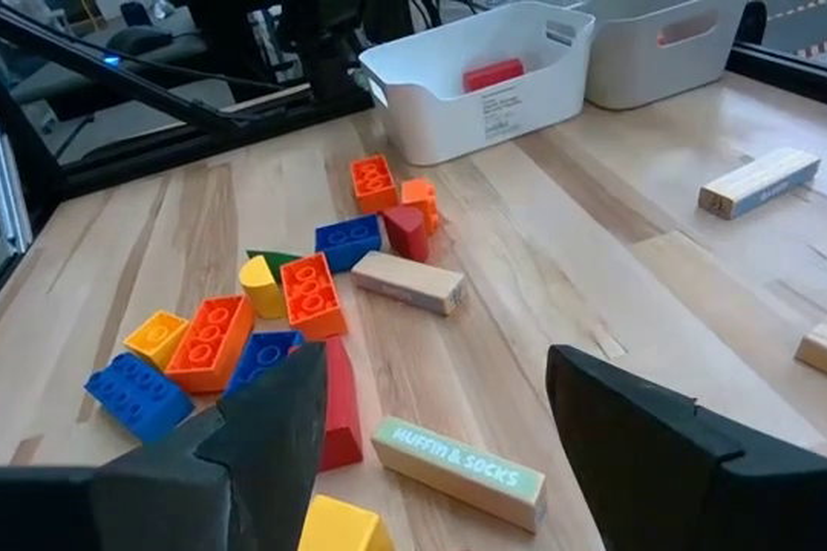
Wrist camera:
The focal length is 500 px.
If this photo were flipped vertically, would the blue brick seen at (140, 397) appear on the right or left side of the gripper?
left

If I poke the blue brick seen at (140, 397) on its left side, will it slide toward the centre of the photo?
yes

If rows were numbered upward starting from the bottom edge, which of the yellow brick seen at (342, 528) or the red block seen at (342, 441) would be in a higher-numbered row?
the red block

